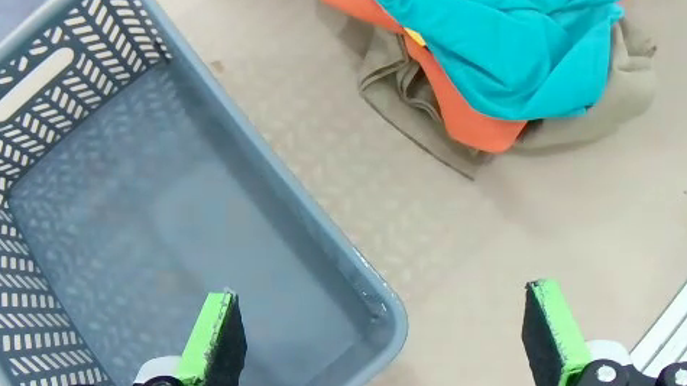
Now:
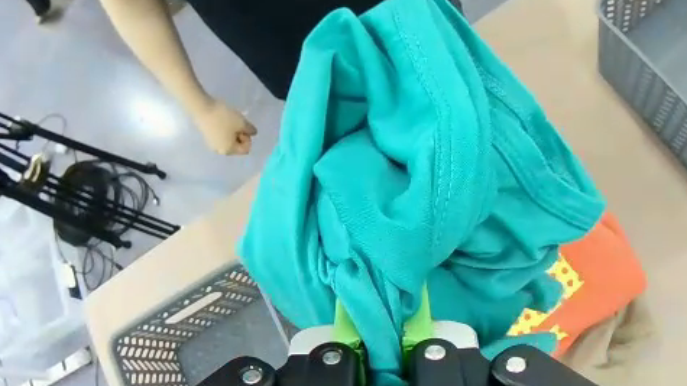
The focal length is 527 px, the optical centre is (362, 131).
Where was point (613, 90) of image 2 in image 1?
out of view
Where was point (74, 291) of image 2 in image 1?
out of view
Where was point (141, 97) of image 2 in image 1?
out of view
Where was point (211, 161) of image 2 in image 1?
hidden
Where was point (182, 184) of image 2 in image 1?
hidden
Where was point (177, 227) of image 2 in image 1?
out of view
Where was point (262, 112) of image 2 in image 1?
hidden
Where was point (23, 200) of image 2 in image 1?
out of view
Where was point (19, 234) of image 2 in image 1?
out of view
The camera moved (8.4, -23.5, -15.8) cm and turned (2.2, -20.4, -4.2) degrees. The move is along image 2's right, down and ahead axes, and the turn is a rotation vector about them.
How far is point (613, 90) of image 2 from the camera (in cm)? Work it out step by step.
Match in image 1: out of view, so can't triangulate
Depth by eye ~ 58.1 cm
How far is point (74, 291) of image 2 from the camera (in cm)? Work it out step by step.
Match in image 1: out of view, so can't triangulate
Depth by eye ~ 168.8 cm
